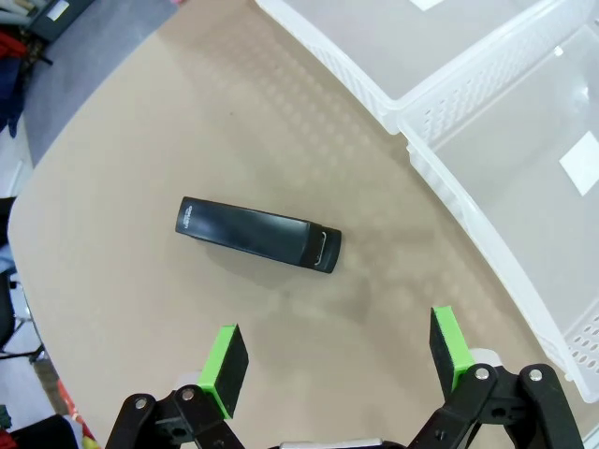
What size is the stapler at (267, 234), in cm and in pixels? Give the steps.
True span ≈ 12.0 cm
Edge pixels: (179, 212), (339, 252)
Span in the image = √((339 − 179)² + (252 − 212)²) = 165 px
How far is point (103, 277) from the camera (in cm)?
29.9
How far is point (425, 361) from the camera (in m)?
0.227
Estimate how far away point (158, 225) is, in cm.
28.8
